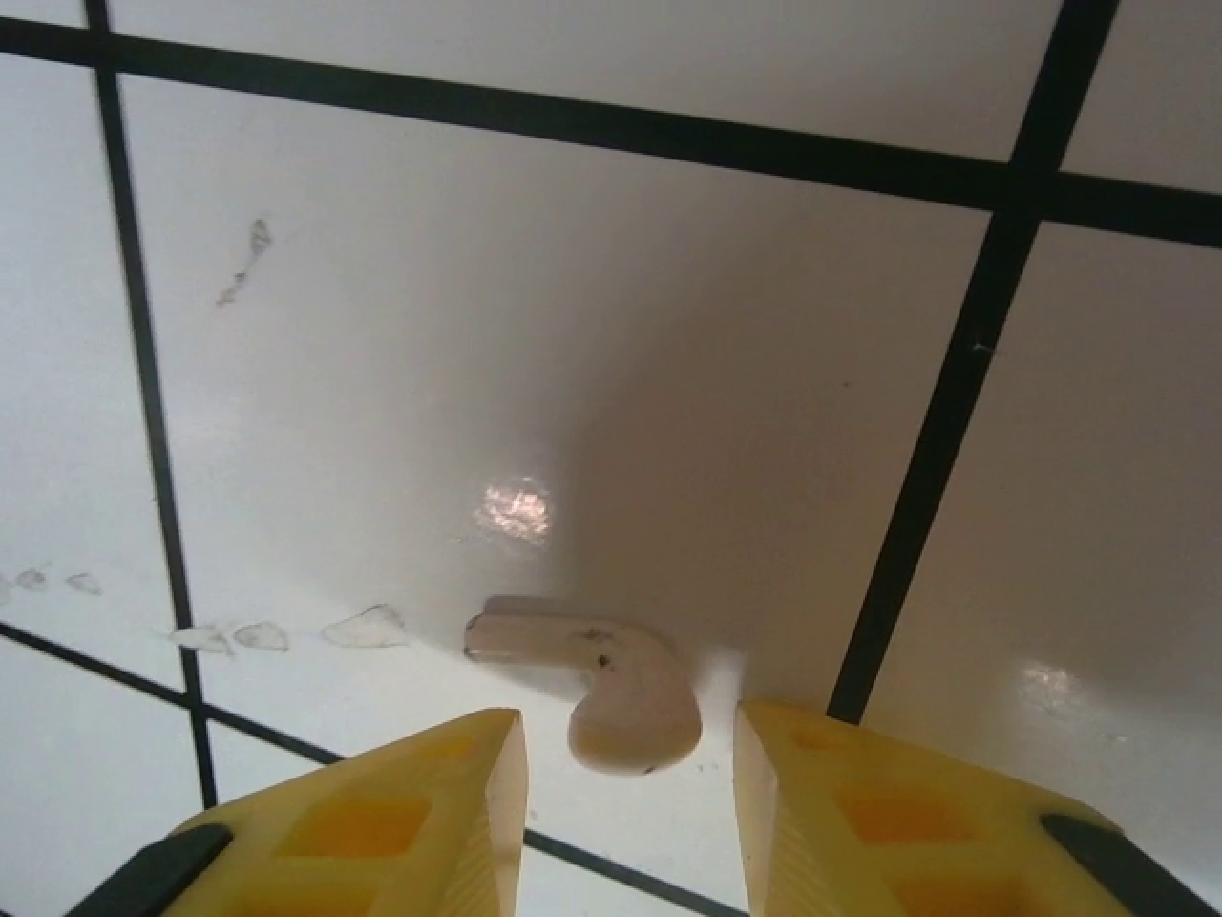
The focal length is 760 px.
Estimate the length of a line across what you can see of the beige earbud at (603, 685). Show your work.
Physical size: about 2.6 cm
Edges: (526, 612), (680, 758)
Apparent size = sqrt((680 - 526)^2 + (758 - 612)^2) = 212 px
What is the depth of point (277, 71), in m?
0.08
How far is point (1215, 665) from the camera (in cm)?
7.3
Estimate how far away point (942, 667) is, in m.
0.08
